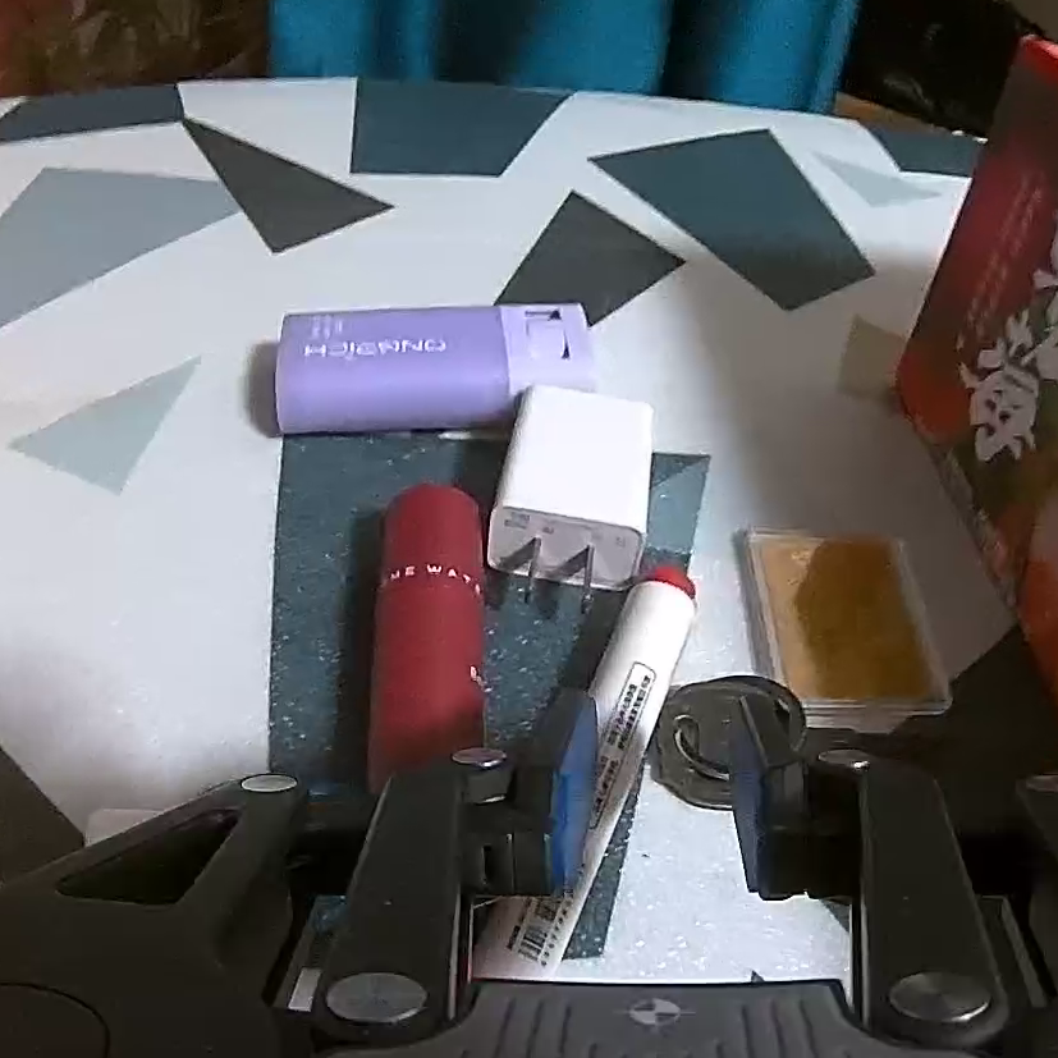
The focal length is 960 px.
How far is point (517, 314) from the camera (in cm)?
26.1
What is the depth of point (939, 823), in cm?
8.5
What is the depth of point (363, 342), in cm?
24.2
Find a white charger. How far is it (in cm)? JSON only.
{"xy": [571, 489], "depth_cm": 21.8}
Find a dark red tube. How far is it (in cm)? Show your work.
Position in the image: (426, 631)
Edges: (374, 636), (483, 641)
Apparent span = sqrt((483 - 374)**2 + (641 - 636)**2) = 109 px
Physical span ~ 2.3 cm
Depth = focal length * physical span / apparent span = 960 * 2.3 / 109 = 20.3 cm
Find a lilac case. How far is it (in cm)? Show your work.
Position in the image: (433, 367)
Edges: (274, 374), (595, 363)
Apparent span = sqrt((595 - 274)**2 + (374 - 363)**2) = 321 px
Physical span ~ 8.5 cm
Depth = focal length * physical span / apparent span = 960 * 8.5 / 321 = 25.4 cm
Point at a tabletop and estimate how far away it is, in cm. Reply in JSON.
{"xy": [35, 340], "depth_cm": 25.1}
